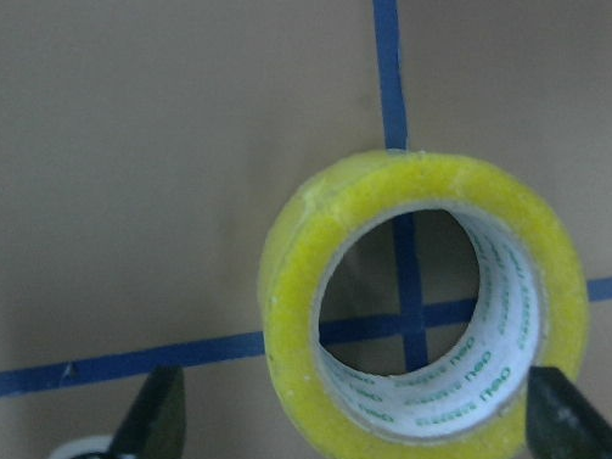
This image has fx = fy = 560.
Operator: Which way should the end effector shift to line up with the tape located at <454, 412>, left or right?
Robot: Right.
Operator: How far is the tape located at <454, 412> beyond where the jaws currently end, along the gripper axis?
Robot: 4.5 centimetres.
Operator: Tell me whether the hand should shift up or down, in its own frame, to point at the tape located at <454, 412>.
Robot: Down.
